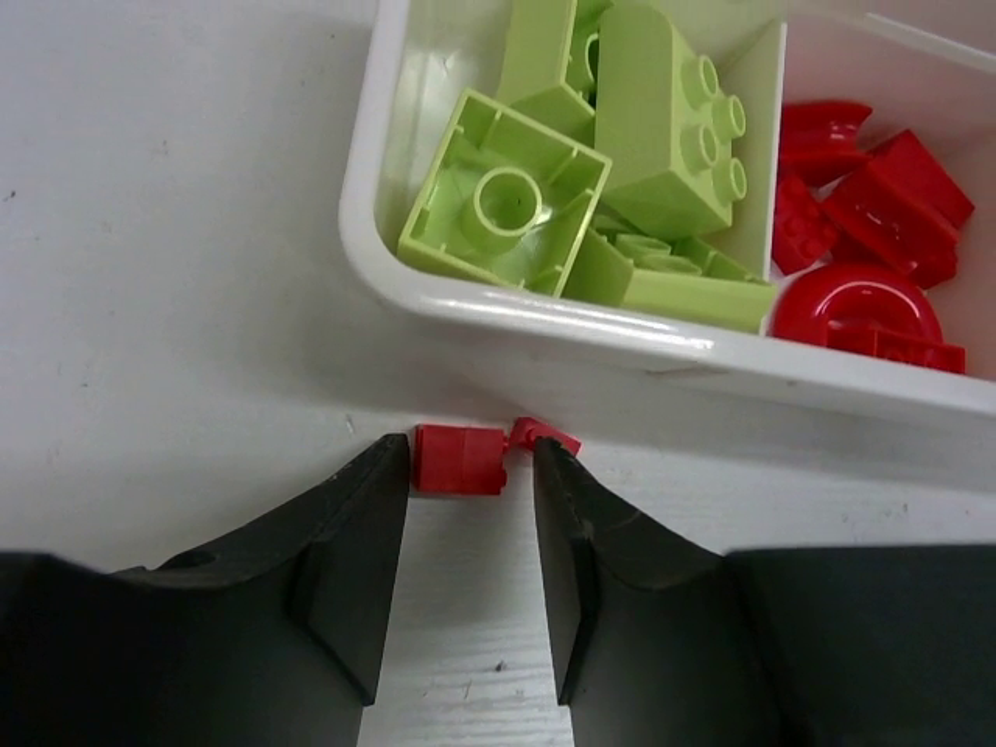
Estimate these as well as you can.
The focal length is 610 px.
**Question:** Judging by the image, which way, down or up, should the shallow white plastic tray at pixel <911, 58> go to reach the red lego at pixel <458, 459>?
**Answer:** down

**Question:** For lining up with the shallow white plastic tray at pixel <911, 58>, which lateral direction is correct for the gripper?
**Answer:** right

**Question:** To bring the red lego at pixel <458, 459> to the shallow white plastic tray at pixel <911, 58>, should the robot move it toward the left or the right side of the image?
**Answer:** right

